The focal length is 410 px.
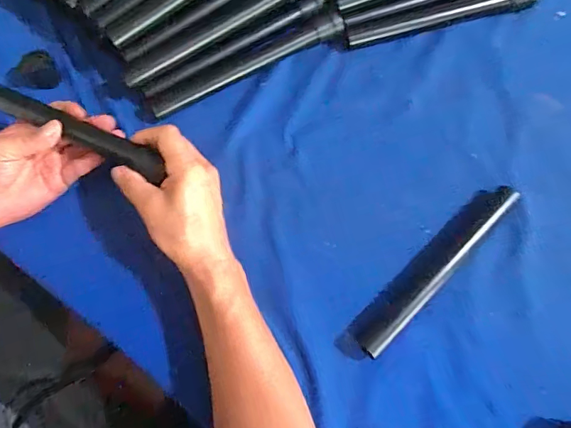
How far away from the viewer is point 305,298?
0.411 m

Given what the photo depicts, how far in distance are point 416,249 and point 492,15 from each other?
1.068 feet

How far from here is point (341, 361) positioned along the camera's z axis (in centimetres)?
39.6

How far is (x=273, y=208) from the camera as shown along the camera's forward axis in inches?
17.18

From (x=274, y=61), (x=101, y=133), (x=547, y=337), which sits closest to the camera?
(x=101, y=133)

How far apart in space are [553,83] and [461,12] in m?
0.140

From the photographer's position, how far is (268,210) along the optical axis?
436 mm

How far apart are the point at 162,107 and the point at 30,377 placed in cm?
32.8

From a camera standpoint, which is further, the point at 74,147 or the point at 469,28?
the point at 469,28

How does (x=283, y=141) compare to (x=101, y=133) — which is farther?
(x=283, y=141)

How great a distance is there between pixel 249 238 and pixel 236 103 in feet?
0.519

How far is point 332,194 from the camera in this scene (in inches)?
17.27

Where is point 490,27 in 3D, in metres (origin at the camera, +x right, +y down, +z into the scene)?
(0.257, -0.235, 0.503)

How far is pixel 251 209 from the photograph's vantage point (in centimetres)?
43.4

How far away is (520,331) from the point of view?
42.6cm

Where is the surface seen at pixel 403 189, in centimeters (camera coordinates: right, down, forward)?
(12.5, -2.8, 44.2)

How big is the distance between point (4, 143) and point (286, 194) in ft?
0.896

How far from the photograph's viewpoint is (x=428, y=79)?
0.484m

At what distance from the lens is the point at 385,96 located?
469mm

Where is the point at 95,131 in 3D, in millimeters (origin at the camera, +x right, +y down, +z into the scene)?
(-184, -80, 377)

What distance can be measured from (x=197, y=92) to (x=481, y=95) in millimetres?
335

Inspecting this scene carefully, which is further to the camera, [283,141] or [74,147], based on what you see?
[283,141]

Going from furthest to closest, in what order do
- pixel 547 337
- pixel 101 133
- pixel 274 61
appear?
pixel 274 61 → pixel 547 337 → pixel 101 133
